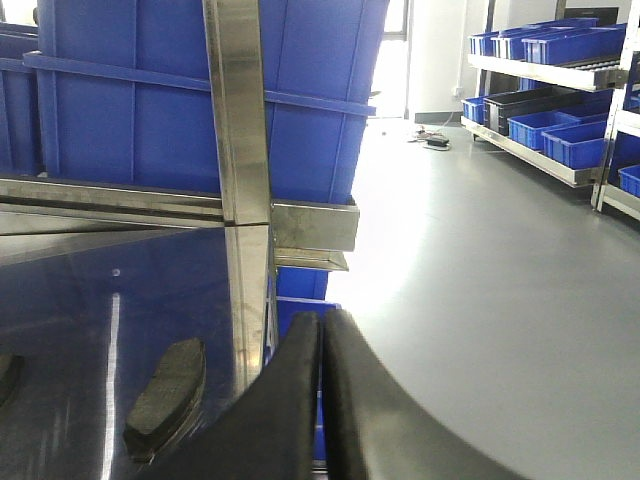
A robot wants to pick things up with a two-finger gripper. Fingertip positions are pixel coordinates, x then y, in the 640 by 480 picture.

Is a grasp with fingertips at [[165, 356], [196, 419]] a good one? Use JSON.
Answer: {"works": false, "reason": "slips"}

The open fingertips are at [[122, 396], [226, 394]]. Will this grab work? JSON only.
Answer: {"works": true}

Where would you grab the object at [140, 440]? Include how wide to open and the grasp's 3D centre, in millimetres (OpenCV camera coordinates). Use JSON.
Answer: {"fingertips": [[136, 392], [215, 396]], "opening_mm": 57, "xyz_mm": [-103, 122, 358]}

